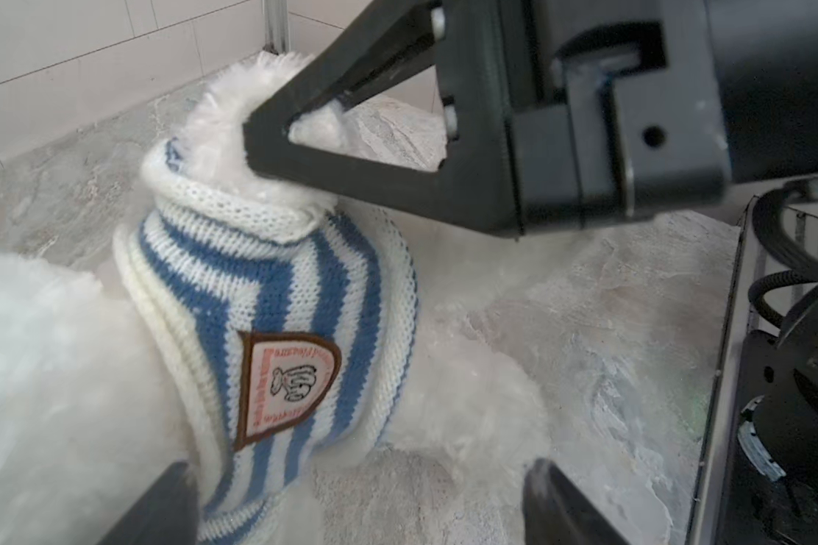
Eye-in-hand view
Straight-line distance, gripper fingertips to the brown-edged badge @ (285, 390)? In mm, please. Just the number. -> 51
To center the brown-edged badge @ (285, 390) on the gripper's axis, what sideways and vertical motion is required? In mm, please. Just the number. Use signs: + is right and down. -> (-19, 20)
